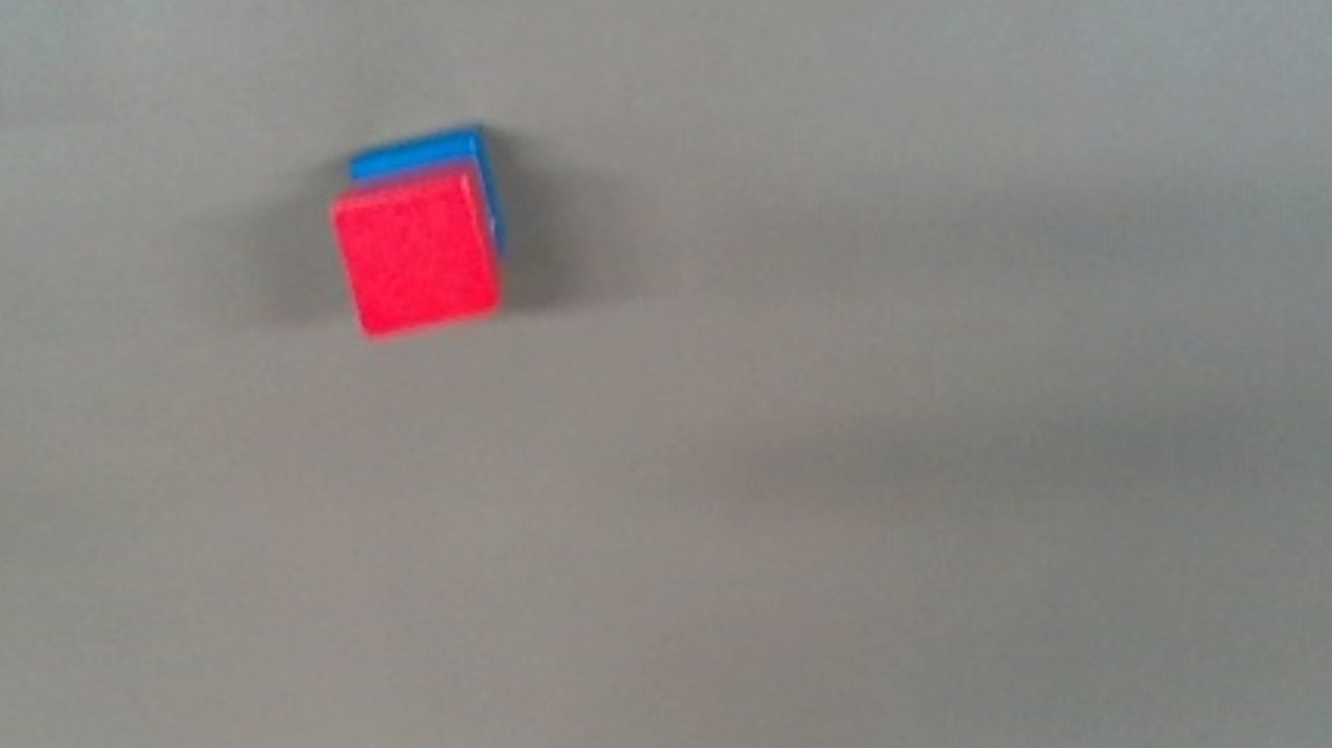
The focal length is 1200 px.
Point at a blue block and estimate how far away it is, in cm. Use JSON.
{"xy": [452, 146], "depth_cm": 44.8}
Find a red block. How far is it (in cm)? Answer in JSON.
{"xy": [412, 233], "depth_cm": 41.4}
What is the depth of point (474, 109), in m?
0.486
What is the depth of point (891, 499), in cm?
54.6
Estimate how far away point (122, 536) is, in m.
0.560
